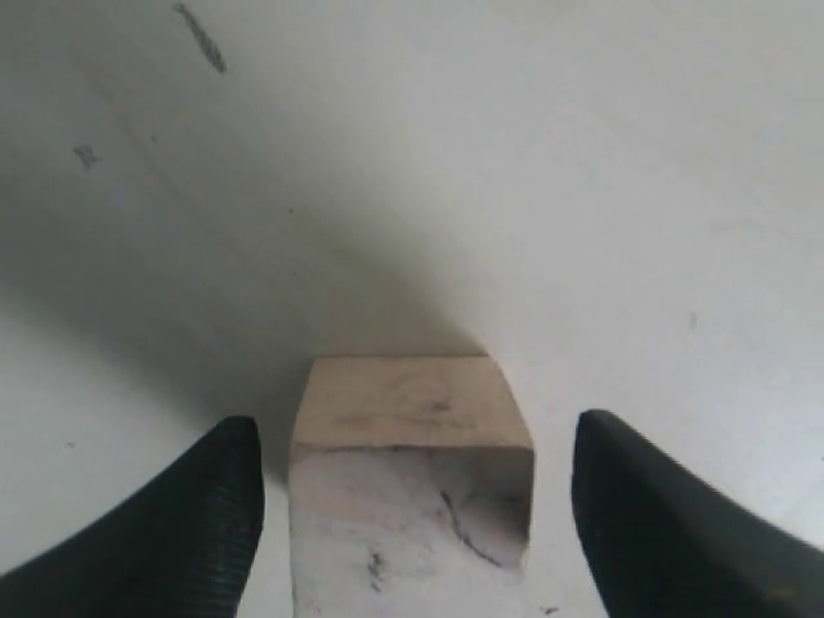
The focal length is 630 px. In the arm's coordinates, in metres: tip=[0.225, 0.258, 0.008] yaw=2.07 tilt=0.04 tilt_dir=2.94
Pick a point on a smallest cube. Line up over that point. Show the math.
Smallest cube: pixel (412, 464)
Going straight down, the gripper lands at: (418, 463)
Offset right in the picture ≈ -0.003 m
Offset up in the picture ≈ 0.009 m
Picture right, in the arm's axes = (cos(yaw), sin(yaw)) = (cos(2.07), sin(2.07)) = (-0.479, 0.878)
Picture up, in the arm's axes = (-sin(yaw), cos(yaw)) = (-0.878, -0.479)
Move = offset right * picture right + offset up * picture up = -0.003 * (-0.479, 0.878) + 0.009 * (-0.878, -0.479) = (-0.006, -0.007) m
Target = tip + move = (0.225, 0.258) + (-0.006, -0.007) = (0.219, 0.251) m
Length of the move = sqrt((-0.006)^2 + (-0.007)^2) = 0.009 m
Lined up already (within 0.02 m)? 0.009 < 0.02, so yes
